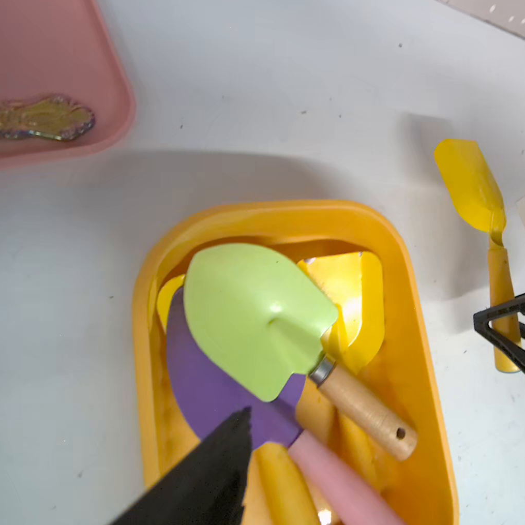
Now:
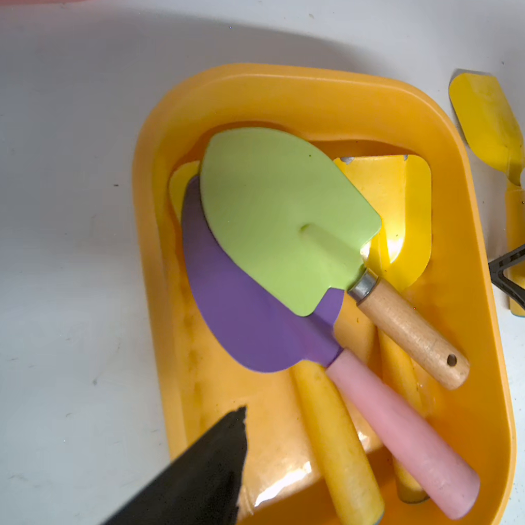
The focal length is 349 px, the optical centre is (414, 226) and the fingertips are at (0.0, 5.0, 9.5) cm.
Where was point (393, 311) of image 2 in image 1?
[348, 392]
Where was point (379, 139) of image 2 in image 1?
[339, 238]
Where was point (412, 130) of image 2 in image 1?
[366, 233]
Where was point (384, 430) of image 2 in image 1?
[338, 504]
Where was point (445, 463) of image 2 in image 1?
out of view
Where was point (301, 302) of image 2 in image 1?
[266, 389]
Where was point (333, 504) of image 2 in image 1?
out of view
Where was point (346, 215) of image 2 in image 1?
[307, 309]
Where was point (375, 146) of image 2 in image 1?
[335, 244]
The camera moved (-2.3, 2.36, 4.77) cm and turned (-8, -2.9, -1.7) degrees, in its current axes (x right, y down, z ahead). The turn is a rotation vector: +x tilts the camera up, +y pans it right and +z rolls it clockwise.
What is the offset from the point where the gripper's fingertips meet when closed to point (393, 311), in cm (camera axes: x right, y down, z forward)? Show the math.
Same point in image 1: (348, 392)
Lens distortion: small
Without the rotation = (348, 392) rotated by (8, 2.9, 1.7) degrees = (365, 333)
Parallax in x = 365 - 393 = -28 px
Pixels from centre = 365 - 414 = -49 px
Depth = (focal length * move right - pixels from centre * move ahead) / parallax = (349 * (-2.3) - (-49) * 4.77) / (-28) = (-802.7 - (-233.73)) / (-28) = -568.97 / (-28) = 20.3 cm
Right of the camera: about -1.2 cm
Down from the camera: about 4.6 cm
Offset = (right, down, depth) - fingertips = (-1.2, 4.6, 20.3) - (0.0, 5.0, 9.5) = (-1.2, -0.4, 10.8) cm
Between the fingers? no
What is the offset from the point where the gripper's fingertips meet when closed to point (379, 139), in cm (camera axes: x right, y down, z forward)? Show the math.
Same point in image 1: (339, 238)
Lens distortion: small, but non-square pixels can throw off triangulation
Estimated depth: about 23.1 cm
Right of the camera: about -2.3 cm
Down from the camera: about -5.4 cm
Offset = (right, down, depth) - fingertips = (-2.3, -5.4, 23.1) - (0.0, 5.0, 9.5) = (-2.3, -10.4, 13.6) cm
Between the fingers? no
